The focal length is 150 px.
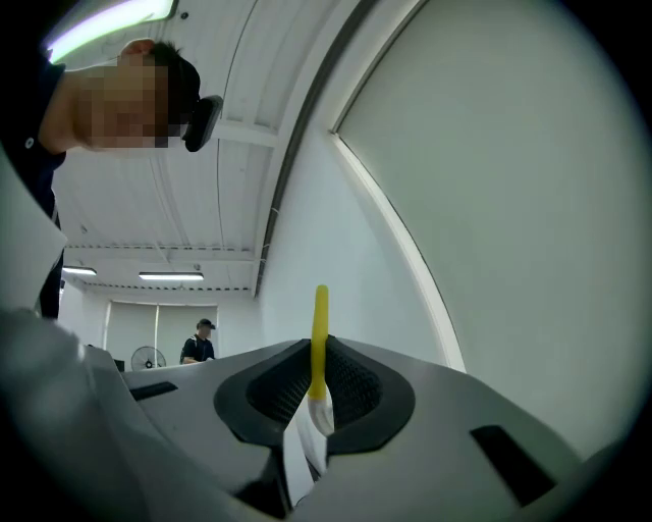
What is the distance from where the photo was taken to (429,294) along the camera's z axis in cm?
37.1

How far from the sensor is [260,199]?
65.07 inches

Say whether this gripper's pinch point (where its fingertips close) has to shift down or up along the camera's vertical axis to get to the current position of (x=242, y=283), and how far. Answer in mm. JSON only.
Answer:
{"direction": "down", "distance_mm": 437}

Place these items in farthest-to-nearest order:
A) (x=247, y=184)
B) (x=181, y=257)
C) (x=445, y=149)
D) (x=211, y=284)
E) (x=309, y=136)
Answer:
1. (x=211, y=284)
2. (x=181, y=257)
3. (x=247, y=184)
4. (x=309, y=136)
5. (x=445, y=149)

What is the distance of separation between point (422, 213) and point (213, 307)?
13.773 ft

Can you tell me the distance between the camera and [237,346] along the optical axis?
2.905 m

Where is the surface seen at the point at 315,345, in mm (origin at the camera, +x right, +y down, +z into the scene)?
(-6, 58, 101)

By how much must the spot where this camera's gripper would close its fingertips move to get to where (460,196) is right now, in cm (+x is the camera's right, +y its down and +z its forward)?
(38.8, -23.8, 22.0)

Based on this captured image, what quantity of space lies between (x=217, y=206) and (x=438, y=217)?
6.773 feet

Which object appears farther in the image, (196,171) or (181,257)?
(181,257)

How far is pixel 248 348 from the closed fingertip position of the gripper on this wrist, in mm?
3783

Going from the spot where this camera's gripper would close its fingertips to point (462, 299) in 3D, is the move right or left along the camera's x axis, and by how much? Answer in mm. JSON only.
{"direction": "right", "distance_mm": 368}

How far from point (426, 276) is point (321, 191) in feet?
2.065

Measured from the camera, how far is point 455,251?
1.132 feet

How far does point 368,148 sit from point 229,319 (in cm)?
391.8

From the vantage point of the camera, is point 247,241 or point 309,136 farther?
point 247,241

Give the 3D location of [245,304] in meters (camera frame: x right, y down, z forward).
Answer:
(-1.907, 1.000, 3.408)

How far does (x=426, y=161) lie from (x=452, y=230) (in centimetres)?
26.3

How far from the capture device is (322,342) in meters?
0.102

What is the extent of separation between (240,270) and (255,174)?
201.4cm

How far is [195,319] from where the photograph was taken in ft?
9.289

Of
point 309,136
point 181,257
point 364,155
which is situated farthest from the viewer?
point 181,257

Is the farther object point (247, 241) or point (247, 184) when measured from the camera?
point (247, 241)

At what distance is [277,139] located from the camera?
101.3 cm

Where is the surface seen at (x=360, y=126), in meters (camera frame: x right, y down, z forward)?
(0.211, -0.801, 0.723)

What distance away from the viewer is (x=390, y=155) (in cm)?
55.4

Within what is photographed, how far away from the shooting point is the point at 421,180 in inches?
17.27
